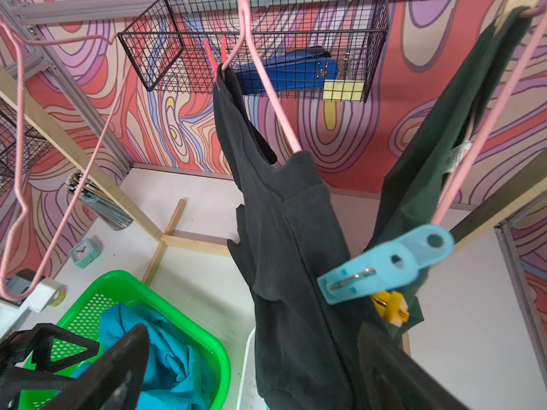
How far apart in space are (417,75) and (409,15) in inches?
4.10

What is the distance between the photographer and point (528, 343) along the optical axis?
0.469m

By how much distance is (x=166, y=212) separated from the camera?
2.313 ft

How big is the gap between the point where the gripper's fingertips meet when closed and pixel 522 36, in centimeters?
18.6

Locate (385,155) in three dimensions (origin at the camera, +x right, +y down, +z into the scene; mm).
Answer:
(284, -119, 613)

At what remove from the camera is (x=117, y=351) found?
0.217ft

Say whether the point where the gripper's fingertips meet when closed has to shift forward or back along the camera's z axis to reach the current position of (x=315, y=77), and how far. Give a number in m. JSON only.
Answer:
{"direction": "forward", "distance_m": 0.244}

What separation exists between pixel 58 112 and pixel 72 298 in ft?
1.630

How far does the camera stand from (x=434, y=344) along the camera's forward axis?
476 mm

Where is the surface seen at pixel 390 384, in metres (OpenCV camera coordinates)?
(0.039, 0.056, 0.080)

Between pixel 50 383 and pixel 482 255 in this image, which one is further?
pixel 482 255

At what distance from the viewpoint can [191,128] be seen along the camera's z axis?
2.246 feet

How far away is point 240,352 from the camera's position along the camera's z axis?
0.485 m

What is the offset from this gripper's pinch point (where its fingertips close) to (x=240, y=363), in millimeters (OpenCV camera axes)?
(-67, 257, 379)

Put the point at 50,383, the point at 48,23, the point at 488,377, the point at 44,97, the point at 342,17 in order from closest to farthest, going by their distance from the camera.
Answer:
the point at 50,383, the point at 342,17, the point at 488,377, the point at 48,23, the point at 44,97

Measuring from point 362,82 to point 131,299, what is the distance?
63.7 centimetres

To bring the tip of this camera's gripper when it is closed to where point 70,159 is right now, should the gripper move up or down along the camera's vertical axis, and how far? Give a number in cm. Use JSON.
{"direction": "up", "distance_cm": 12.1}

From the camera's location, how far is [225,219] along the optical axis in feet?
2.207

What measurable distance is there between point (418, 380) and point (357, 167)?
0.638 metres

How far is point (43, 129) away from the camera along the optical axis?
0.307 metres

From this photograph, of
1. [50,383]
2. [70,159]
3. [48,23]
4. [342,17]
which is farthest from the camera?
[48,23]

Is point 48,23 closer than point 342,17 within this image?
No

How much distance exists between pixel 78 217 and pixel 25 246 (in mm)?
154

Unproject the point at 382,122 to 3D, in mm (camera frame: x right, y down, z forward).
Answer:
(248, -178, 553)

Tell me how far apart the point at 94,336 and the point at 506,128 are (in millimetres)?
983

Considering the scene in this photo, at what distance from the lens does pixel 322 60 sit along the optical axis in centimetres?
32.8

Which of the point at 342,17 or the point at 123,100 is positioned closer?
the point at 342,17
